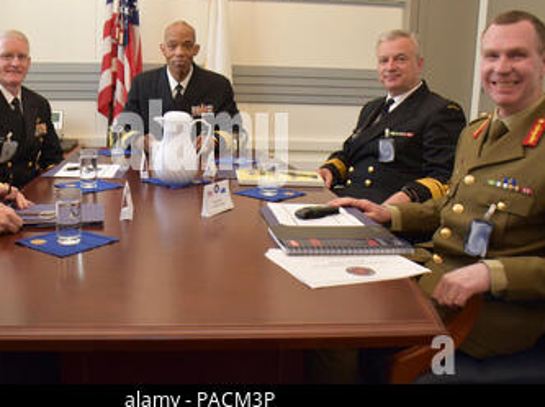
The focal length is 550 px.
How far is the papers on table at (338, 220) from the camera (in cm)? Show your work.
Edges: (265, 204), (364, 224)
True size ≈ 29.0 cm
Size in the image = sqrt((364 - 265)^2 + (224 - 204)^2) = 101 px
Distance from the camera = focal length * true size / size in the image = 550 * 29.0 / 101 = 157.9 cm
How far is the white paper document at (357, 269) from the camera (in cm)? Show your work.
Edges: (273, 263), (430, 271)
True size ≈ 34.2 cm
Size in the image = sqrt((430 - 273)^2 + (271 - 263)^2) = 157 px
Distance from the camera = focal length * true size / size in the image = 550 * 34.2 / 157 = 119.8 cm
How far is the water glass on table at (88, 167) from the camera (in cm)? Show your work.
Edges: (88, 149), (88, 191)
True size ≈ 16.1 cm
Size in the image = 191 - 149 = 42 px
Distance from the camera = focal length * true size / size in the image = 550 * 16.1 / 42 = 210.8 cm
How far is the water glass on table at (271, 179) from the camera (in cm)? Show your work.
Edges: (270, 161), (270, 197)
True size ≈ 14.2 cm
Size in the image = 197 - 161 = 36 px
Distance from the camera = focal length * true size / size in the image = 550 * 14.2 / 36 = 216.9 cm
